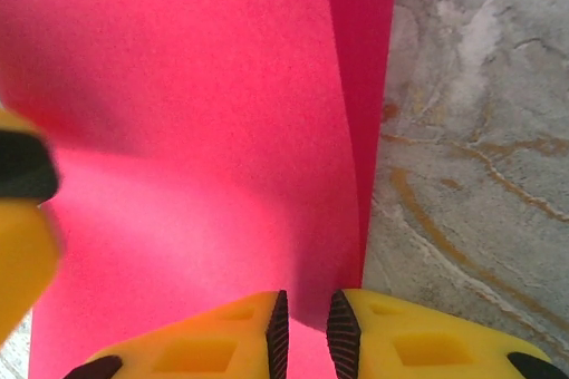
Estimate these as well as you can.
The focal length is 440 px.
* **required vertical gripper shift to the pink paper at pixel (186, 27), wrist frame:** 0.06m up
* **L/R of the pink paper w.r.t. gripper:** left
